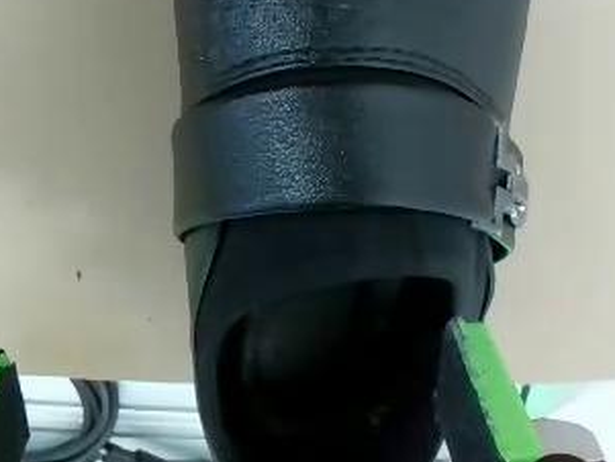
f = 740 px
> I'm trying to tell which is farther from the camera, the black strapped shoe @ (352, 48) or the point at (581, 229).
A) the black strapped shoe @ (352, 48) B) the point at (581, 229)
B
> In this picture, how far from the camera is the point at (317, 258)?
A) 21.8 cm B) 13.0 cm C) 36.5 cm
B
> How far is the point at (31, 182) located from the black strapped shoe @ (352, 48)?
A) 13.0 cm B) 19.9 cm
A
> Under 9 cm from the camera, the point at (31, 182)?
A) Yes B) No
B
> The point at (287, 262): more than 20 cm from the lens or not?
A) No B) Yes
A
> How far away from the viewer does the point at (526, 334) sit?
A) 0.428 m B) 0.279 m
B
